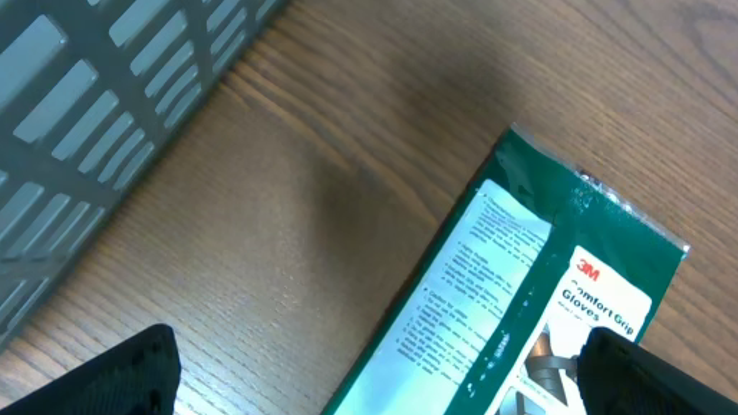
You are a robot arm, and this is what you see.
Query: Which way should you move, and how far in each direction, so you point directly at the grey basket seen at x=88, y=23 (mm)?
Result: Move the gripper 73 millimeters left and 58 millimeters up.
Query: In this image, is the package less than 300 millimeters from the tips of the fingers?
Result: yes
Query: How much distance separates the camera from the grey basket (mm)?
Result: Its depth is about 119 millimeters.
